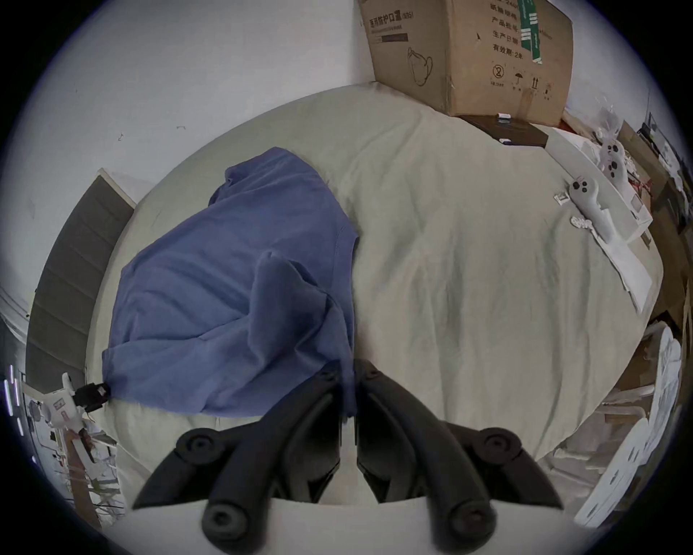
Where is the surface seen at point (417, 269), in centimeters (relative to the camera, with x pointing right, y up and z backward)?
(6.9, 0.9, -19.2)

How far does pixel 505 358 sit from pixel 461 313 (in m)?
0.060

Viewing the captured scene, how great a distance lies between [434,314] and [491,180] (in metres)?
0.228

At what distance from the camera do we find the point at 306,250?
8.75 inches

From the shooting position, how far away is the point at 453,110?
1.125 feet

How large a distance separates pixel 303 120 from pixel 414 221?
49.1 cm

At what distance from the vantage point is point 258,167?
340 millimetres

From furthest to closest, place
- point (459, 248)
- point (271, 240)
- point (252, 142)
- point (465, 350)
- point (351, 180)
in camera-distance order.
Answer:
point (252, 142) → point (351, 180) → point (271, 240) → point (459, 248) → point (465, 350)

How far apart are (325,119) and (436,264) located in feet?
1.600

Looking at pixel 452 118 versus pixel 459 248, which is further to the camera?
pixel 452 118

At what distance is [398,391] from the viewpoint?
73 mm

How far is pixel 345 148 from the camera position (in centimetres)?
32.3

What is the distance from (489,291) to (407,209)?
132 millimetres

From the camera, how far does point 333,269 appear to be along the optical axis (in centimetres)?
20.8

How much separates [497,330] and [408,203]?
0.172 m

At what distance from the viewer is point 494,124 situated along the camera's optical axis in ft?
1.015

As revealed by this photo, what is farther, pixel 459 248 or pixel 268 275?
pixel 459 248

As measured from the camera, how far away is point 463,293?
6.70 inches

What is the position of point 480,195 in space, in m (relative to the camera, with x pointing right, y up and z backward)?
(0.176, 0.108, -0.218)

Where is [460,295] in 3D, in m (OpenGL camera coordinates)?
(0.105, -0.016, -0.170)

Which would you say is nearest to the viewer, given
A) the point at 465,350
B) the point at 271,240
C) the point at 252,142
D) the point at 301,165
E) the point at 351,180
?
the point at 465,350

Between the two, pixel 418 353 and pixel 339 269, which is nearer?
pixel 418 353

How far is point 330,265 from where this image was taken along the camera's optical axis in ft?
0.688
